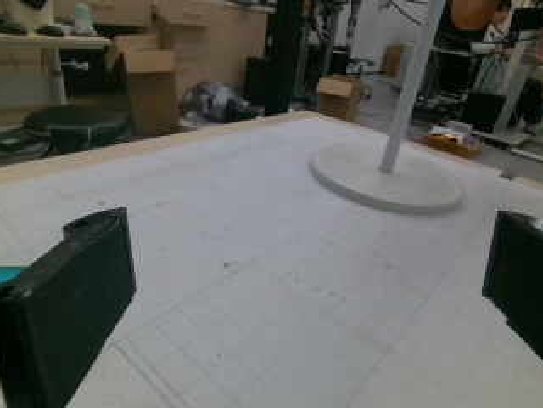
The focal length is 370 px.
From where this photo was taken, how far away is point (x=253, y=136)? Approximately 62.1 centimetres
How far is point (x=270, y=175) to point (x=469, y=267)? Approximately 25.1 centimetres
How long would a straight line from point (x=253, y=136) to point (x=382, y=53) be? Approximately 411.3 centimetres
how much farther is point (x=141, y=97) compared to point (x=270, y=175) Approximately 160.4 centimetres
